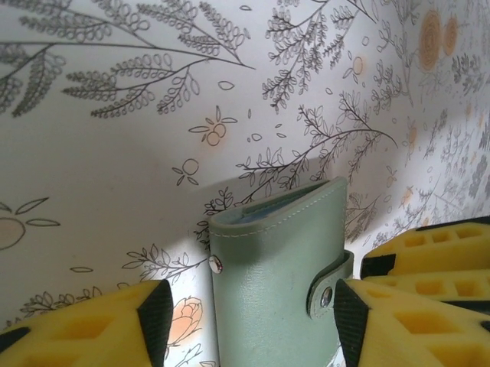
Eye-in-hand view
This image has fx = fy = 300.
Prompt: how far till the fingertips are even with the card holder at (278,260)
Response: The card holder at (278,260) is 0.7 in ahead.

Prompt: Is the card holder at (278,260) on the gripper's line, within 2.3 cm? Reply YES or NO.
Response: YES.

